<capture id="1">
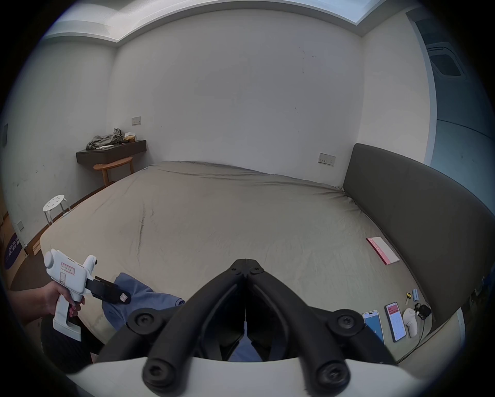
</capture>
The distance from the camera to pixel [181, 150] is 1.42m.
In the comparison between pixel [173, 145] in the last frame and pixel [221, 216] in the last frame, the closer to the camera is pixel [221, 216] in the last frame.
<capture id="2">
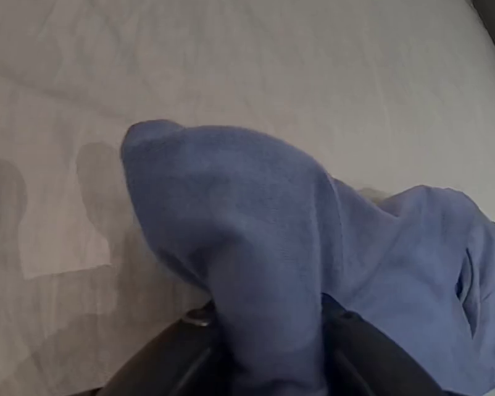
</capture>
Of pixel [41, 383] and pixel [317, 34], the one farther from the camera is pixel [317, 34].
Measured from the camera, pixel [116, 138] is 0.14m away.
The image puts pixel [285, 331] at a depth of 0.09m.
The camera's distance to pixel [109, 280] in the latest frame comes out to 0.12m.
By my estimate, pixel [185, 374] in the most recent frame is 0.07m from the camera.
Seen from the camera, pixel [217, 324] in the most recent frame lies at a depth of 0.09m.
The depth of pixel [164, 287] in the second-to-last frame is 0.33m.
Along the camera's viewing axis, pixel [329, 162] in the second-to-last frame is 1.28m out.
